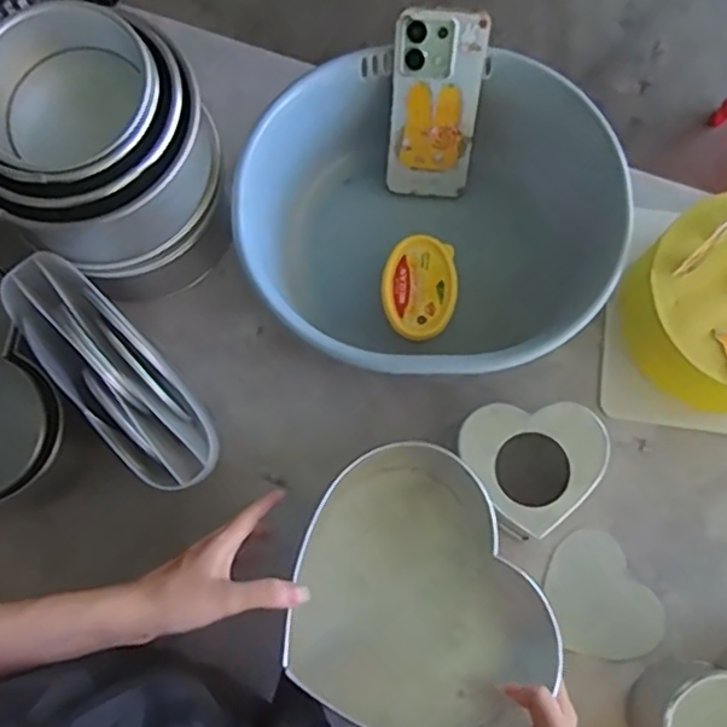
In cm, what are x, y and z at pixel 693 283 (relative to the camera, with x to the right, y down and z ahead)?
(27.3, -6.6, 57.8)

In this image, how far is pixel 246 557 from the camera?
1.761 feet

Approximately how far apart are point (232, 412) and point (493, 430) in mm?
244

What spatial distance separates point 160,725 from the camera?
0.392m

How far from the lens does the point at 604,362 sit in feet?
2.125

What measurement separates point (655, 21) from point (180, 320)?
1329mm

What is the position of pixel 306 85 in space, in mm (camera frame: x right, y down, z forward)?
(-49, -239, 606)

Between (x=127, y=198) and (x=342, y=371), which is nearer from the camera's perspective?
(x=127, y=198)

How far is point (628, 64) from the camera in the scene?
1.503m

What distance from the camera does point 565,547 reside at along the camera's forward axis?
0.611m

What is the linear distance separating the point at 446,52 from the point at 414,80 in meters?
0.035

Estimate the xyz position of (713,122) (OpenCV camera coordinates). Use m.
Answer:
(0.699, -0.482, 1.407)

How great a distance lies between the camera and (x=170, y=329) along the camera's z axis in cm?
65.8

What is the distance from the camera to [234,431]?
0.644 metres

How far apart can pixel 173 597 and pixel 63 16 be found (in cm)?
45.2

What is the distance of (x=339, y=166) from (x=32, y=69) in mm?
274

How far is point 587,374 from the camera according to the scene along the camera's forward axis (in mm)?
646

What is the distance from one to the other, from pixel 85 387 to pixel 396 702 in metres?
0.343

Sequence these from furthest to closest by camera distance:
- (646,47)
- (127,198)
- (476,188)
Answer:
(646,47) → (476,188) → (127,198)

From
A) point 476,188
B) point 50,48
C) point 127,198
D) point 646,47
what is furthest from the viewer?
point 646,47

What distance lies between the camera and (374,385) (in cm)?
66.1

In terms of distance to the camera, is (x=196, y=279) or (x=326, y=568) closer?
(x=326, y=568)

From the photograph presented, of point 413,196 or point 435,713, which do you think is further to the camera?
point 413,196
